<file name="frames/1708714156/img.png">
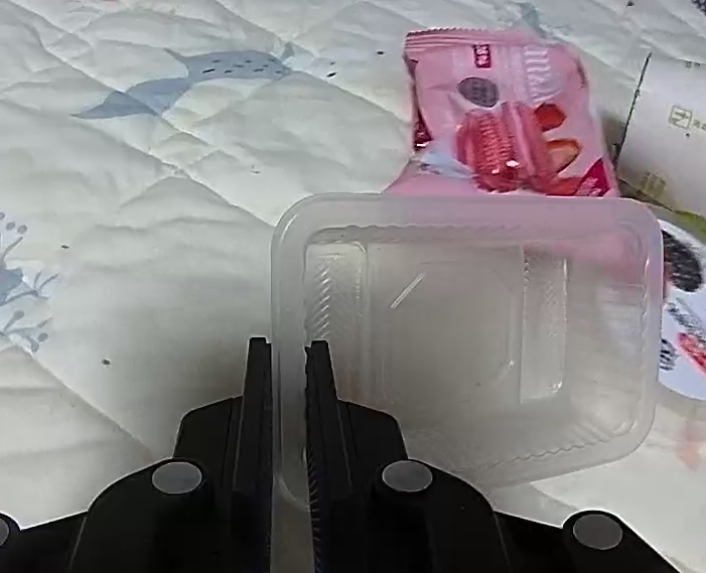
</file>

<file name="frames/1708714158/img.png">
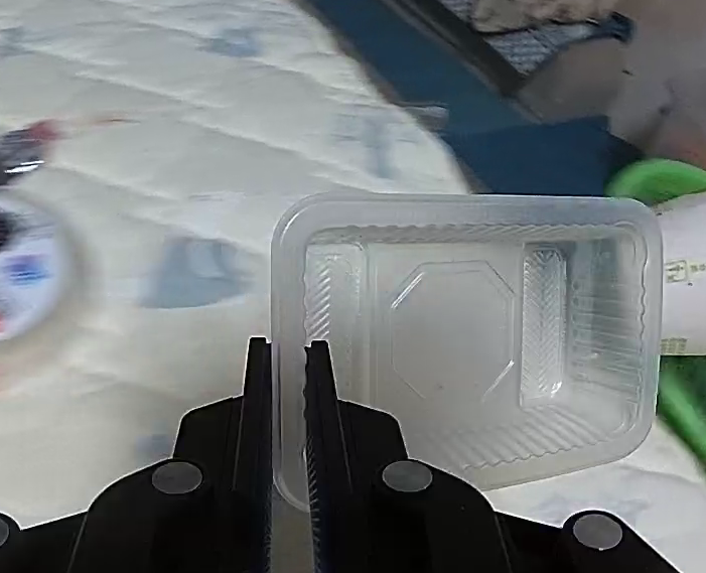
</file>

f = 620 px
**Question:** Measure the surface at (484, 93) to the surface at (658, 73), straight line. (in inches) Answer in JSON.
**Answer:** {"estimate_in": 13.2}

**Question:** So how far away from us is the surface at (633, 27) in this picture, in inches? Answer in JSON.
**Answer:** {"estimate_in": 39.1}

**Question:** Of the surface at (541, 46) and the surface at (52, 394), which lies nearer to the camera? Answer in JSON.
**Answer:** {"estimate": "surface at (52, 394)"}

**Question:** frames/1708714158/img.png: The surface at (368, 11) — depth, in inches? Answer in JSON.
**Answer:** {"estimate_in": 45.3}

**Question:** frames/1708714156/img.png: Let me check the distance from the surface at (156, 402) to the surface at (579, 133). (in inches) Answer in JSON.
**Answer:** {"estimate_in": 6.7}

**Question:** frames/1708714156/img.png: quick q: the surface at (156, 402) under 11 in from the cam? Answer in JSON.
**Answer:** {"estimate": true}

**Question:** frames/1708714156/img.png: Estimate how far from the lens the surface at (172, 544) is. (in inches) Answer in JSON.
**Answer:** {"estimate_in": 2.9}

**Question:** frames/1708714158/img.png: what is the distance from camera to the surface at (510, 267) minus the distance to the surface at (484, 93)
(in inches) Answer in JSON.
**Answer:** {"estimate_in": -35.1}

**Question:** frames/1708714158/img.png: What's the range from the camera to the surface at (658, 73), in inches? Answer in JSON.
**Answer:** {"estimate_in": 38.9}

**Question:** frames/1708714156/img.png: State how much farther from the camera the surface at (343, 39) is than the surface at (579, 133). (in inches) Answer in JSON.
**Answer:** {"estimate_in": 1.8}

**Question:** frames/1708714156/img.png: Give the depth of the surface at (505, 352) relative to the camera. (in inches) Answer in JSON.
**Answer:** {"estimate_in": 5.3}

